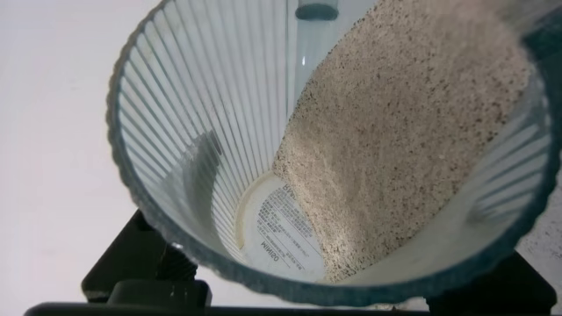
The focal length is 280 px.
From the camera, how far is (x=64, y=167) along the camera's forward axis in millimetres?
261

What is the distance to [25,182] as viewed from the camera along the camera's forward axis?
26.3cm

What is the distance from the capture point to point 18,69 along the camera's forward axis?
0.24m

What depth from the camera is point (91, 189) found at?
0.27m

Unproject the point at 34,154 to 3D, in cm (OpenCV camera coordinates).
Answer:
(-22.1, -0.2, 25.8)

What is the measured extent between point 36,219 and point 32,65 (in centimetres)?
14.5

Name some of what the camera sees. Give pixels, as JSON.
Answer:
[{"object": "cup", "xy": [202, 158]}, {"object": "off-white powder", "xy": [396, 132]}]

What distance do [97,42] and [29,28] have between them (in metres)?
0.06

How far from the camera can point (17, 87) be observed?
9.63 inches

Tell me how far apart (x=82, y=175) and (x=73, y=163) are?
13 millimetres

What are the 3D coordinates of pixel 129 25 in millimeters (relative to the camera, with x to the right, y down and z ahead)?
(-120, -108, 232)

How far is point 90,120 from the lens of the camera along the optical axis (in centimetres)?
25.2

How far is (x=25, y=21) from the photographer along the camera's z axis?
9.19 inches

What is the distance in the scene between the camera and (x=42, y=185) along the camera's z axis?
0.26m

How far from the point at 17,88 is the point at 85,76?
6.2 cm
